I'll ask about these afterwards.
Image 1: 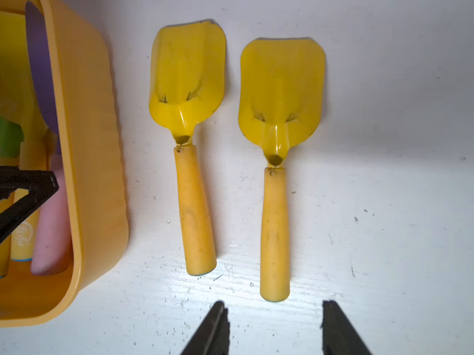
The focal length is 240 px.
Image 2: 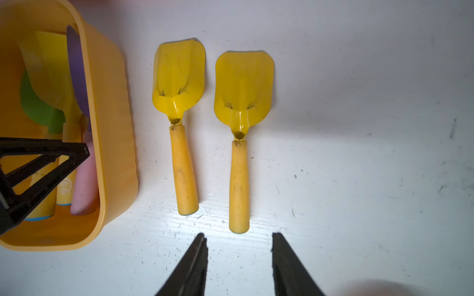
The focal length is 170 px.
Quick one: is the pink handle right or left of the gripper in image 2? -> Left
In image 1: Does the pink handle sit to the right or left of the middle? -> Left
